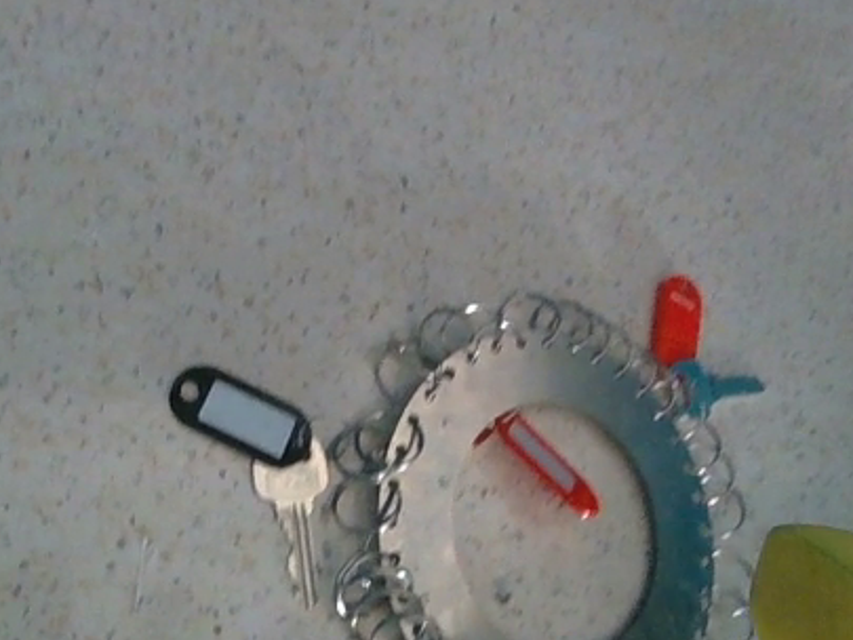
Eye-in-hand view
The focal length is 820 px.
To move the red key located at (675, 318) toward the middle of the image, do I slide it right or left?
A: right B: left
B
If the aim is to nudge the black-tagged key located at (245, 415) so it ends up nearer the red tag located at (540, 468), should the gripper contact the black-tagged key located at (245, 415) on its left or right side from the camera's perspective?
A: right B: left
B
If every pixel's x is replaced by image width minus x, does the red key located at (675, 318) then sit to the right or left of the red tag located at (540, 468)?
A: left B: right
A
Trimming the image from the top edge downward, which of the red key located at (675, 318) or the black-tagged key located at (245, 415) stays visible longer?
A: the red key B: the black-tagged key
B
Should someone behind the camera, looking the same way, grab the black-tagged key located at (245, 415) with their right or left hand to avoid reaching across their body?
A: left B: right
A
